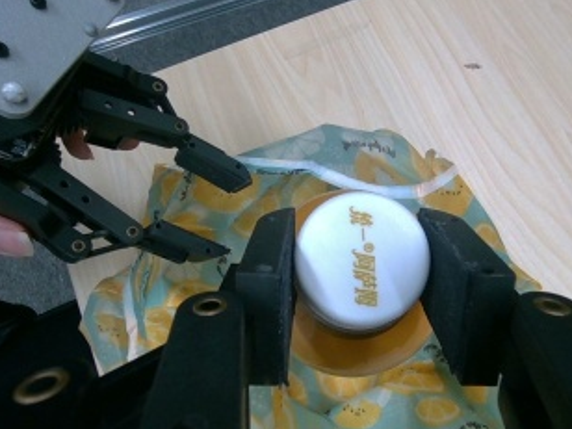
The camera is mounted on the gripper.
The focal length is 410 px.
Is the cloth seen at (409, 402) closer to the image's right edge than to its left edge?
Yes
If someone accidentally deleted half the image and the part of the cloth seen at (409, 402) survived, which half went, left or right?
Left
